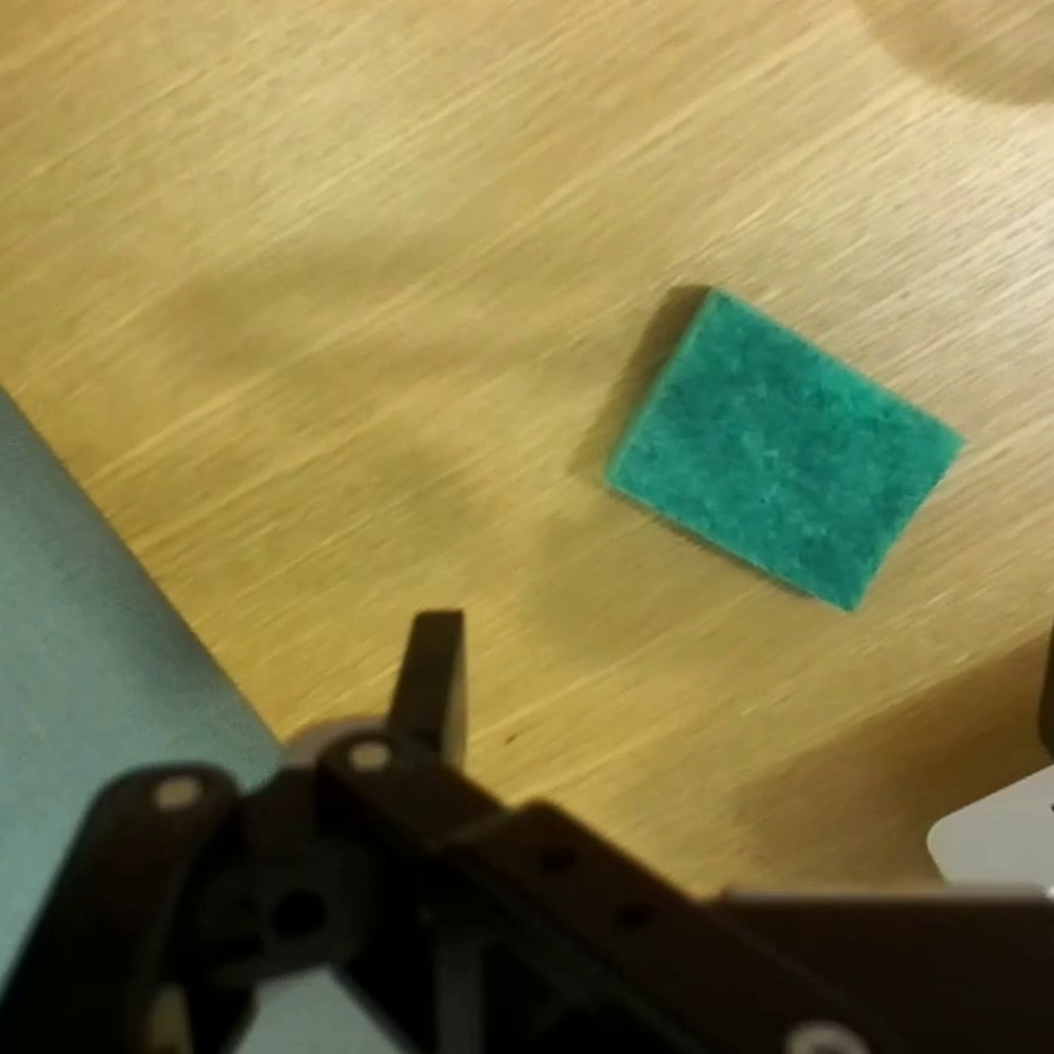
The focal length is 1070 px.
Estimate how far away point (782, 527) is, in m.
0.30
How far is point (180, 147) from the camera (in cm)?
28.9
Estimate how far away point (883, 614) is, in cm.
33.5
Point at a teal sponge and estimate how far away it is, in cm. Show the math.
Location: (779, 456)
Edges: (656, 382), (902, 529)
Apparent size = √((902 − 656)² + (529 − 382)²) = 287 px
Real size ≈ 8.3 cm
Distance from the camera = focal length × real size / apparent size = 1070 × 8.3 / 287 = 30.9 cm
